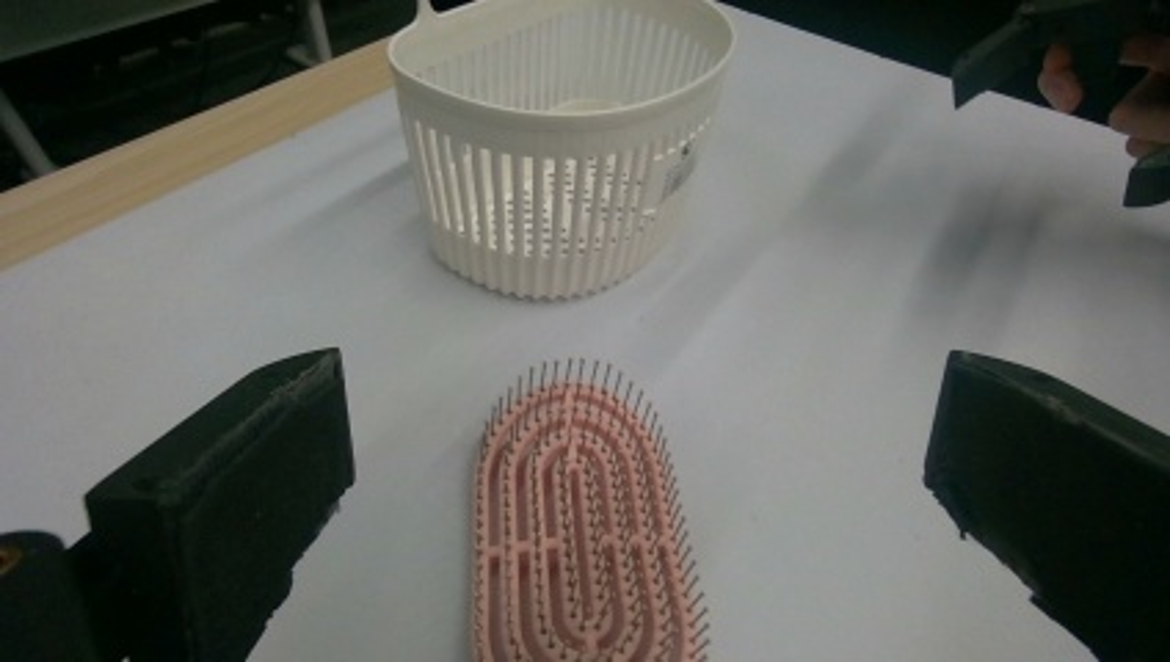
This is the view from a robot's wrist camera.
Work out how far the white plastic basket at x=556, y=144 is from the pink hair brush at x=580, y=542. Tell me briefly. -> Looks like 140 mm.
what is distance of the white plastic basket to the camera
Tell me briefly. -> It's roughly 217 mm from the lens.
